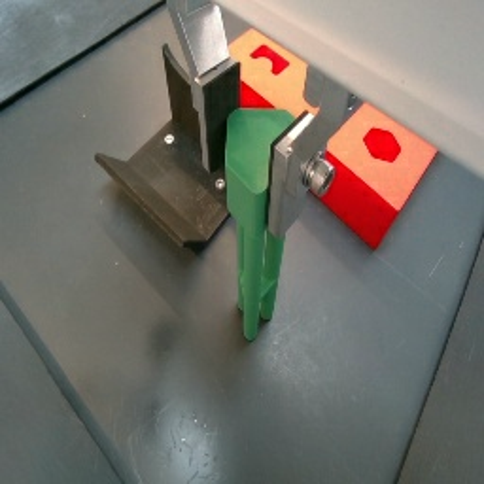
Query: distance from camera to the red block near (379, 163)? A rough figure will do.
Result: 27 cm
